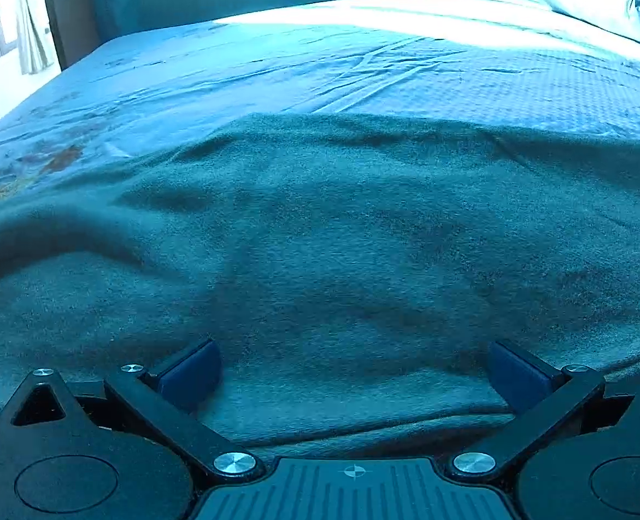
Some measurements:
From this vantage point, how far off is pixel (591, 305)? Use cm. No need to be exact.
about 14 cm
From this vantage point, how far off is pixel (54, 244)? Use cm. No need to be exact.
about 19 cm
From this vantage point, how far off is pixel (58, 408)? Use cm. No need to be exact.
about 8 cm
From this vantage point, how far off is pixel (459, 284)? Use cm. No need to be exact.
about 16 cm
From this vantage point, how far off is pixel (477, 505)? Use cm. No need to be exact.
about 5 cm
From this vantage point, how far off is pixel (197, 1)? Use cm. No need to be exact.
about 136 cm
